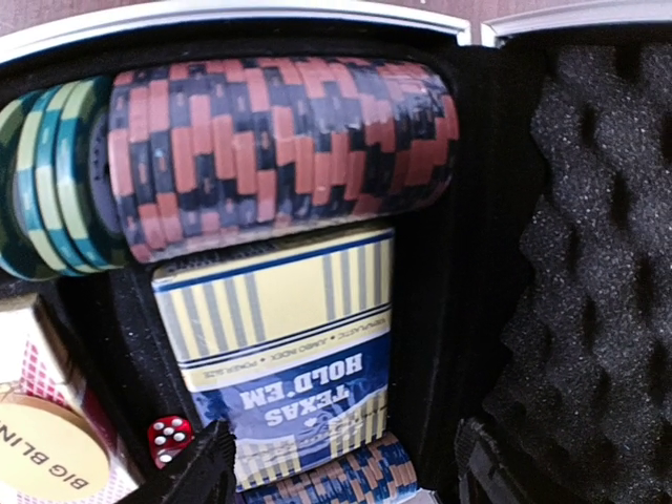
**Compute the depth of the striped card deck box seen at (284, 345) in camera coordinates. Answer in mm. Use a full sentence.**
The distance from the camera to the striped card deck box seen at (284, 345) is 94 millimetres.

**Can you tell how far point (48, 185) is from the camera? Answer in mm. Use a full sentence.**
Point (48, 185) sits 42 millimetres from the camera.

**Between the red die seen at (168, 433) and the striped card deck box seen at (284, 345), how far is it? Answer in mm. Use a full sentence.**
The distance of the striped card deck box seen at (284, 345) from the red die seen at (168, 433) is about 57 millimetres.

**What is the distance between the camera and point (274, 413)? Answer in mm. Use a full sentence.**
Point (274, 413) has a depth from the camera of 100 millimetres.

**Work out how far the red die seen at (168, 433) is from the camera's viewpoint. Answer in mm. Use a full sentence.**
The camera's distance to the red die seen at (168, 433) comes out to 100 millimetres.

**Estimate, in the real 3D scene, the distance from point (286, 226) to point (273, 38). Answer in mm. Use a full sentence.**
The distance of point (286, 226) from point (273, 38) is about 41 millimetres.

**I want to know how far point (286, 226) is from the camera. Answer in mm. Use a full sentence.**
From the viewpoint of this photo, point (286, 226) is 70 millimetres away.

